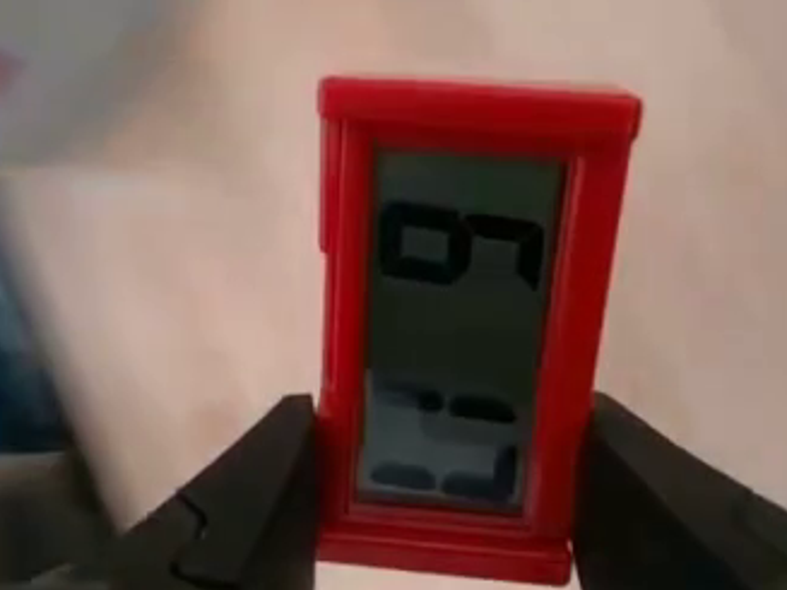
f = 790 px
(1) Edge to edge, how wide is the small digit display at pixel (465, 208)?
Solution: 1.9 centimetres
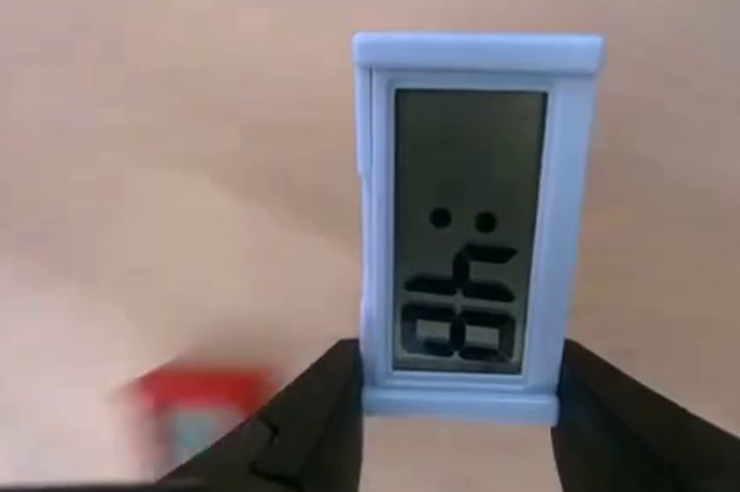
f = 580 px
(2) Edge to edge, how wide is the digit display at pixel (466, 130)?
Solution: 2.1 centimetres
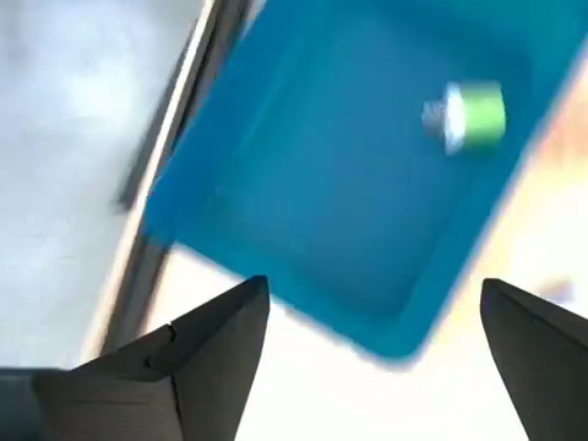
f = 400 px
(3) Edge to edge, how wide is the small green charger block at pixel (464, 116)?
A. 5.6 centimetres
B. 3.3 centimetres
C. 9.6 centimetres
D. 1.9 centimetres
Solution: A.
